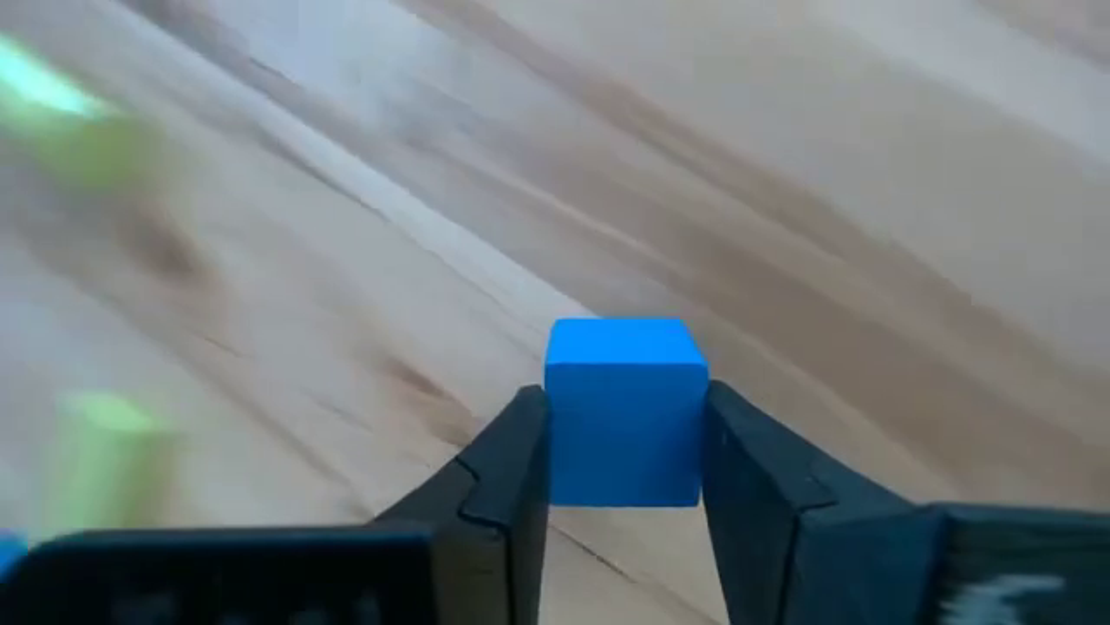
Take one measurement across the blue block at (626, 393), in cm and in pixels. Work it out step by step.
Actual size ≈ 3.9 cm
Edges: (626, 320), (626, 506)
Size in pixels = 506 − 320 = 186 px
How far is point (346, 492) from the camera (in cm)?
18.2
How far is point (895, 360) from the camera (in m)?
0.133
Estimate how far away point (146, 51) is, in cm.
19.0
